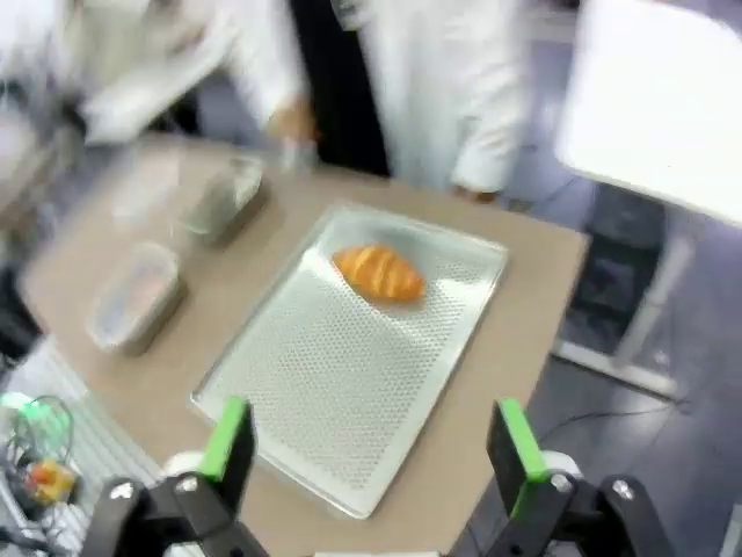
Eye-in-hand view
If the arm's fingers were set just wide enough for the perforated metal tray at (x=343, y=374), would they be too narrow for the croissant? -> no
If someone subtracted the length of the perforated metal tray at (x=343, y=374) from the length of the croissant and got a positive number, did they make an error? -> yes
